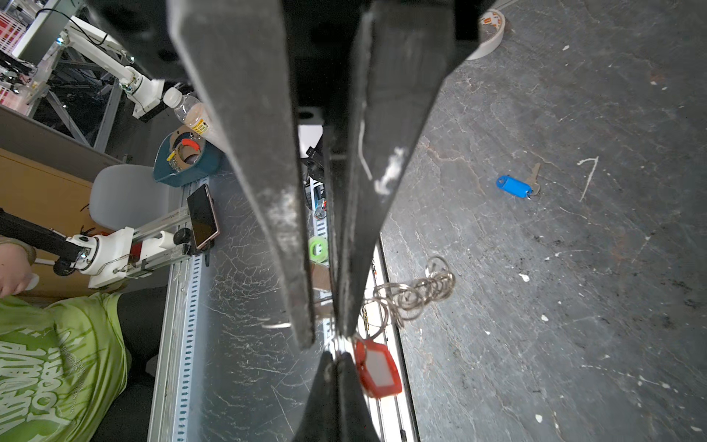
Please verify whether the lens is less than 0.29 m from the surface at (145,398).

No.

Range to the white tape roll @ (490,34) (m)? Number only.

0.481

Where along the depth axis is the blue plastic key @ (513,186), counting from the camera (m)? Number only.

0.388

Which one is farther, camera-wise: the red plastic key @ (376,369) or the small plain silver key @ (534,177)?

small plain silver key

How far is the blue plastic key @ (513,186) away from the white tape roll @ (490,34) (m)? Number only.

0.304

